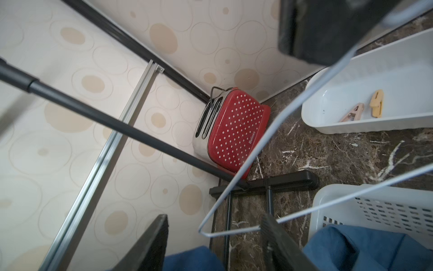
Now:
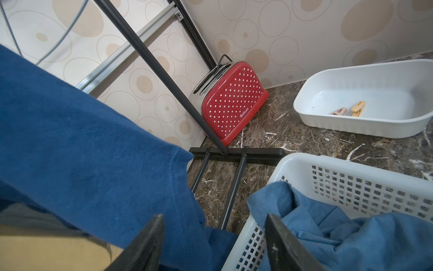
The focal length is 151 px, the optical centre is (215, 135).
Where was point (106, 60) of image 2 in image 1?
[105, 145]
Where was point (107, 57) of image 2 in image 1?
[106, 141]
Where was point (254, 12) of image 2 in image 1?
[229, 40]
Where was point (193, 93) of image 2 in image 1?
[195, 136]
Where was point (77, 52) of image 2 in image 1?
[78, 149]
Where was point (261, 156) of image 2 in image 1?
[287, 184]
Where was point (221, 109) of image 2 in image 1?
[228, 145]
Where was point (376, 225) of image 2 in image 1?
out of view
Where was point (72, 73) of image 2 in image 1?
[79, 171]
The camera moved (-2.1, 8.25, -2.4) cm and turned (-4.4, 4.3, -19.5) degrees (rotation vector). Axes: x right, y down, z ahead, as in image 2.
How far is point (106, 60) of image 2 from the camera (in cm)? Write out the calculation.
In image 1: (105, 145)
Lens distortion: small, but non-square pixels can throw off triangulation
Depth ~ 44.0 cm
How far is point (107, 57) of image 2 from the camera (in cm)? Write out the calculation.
In image 1: (106, 141)
Lens distortion: small, but non-square pixels can throw off triangulation
Depth ~ 46.2 cm
